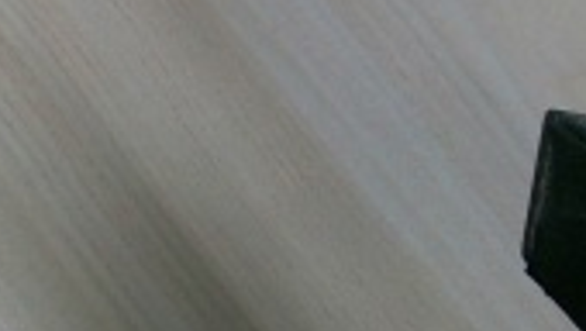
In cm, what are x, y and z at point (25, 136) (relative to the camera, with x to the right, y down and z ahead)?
(-5.4, -0.6, 14.5)

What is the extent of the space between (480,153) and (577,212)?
0.072 m

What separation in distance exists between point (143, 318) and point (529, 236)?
76 millimetres

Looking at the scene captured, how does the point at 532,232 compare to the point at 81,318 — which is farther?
the point at 81,318

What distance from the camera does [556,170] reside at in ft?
0.322

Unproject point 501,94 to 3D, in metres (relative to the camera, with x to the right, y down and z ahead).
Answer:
(0.044, -0.016, 0.169)

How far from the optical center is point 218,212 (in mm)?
152

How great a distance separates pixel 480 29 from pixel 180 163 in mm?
72

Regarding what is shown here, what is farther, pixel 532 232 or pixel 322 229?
pixel 322 229

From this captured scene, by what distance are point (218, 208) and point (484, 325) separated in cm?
5.9

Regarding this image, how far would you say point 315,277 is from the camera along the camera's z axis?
156mm

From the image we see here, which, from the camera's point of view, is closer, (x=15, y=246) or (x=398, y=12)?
(x=15, y=246)

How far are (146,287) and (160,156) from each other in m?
0.026

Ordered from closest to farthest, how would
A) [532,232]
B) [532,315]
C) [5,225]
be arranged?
[532,232], [5,225], [532,315]

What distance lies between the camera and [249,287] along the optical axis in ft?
0.500

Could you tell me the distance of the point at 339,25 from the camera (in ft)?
0.533

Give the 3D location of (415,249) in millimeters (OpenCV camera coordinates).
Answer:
(24, 17, 161)

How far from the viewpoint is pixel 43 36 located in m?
0.148

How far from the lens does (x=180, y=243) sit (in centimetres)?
15.0

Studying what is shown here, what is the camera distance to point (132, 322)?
0.480ft

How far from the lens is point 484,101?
0.168 meters

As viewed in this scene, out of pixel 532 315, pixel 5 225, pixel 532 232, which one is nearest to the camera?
pixel 532 232

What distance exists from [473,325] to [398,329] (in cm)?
1.6
